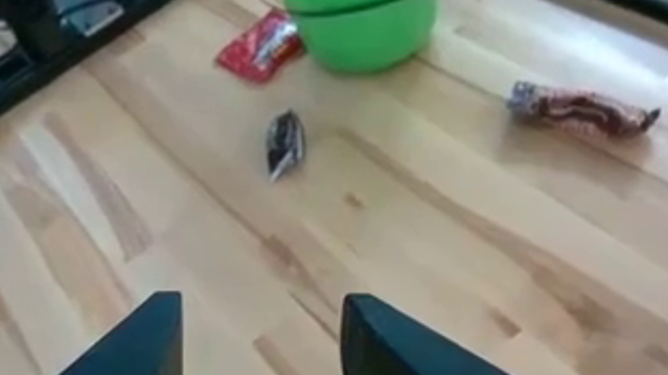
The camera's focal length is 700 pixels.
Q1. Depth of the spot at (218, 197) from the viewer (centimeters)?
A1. about 56.4 cm

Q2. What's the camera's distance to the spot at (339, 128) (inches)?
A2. about 23.1 in

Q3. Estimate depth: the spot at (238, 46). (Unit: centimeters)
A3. about 67.7 cm

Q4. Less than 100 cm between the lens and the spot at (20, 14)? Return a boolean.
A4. true

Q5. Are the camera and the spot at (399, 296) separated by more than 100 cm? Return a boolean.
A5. false

